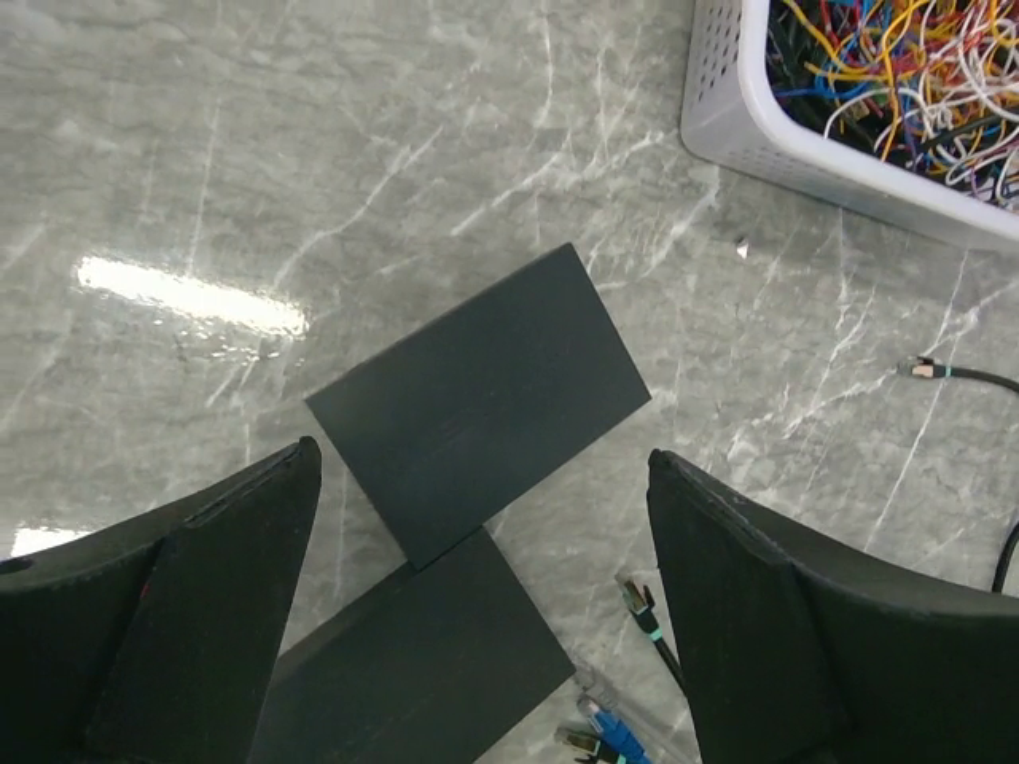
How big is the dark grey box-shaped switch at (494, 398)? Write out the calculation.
Real span ~ 15.6 cm
Endpoints: (361, 484), (612, 323)
Apparent span = sqrt((612 - 361)**2 + (484 - 323)**2) = 298 px
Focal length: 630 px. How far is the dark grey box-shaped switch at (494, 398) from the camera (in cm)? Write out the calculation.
Distance = focal length * real span / apparent span = 630 * 15.6 / 298 = 33.0 cm
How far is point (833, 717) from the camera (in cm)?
6.6
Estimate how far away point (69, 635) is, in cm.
6.6
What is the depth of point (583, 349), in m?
0.335
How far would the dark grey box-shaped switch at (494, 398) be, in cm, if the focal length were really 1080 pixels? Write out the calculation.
Distance = focal length * real span / apparent span = 1080 * 15.6 / 298 = 56.5 cm
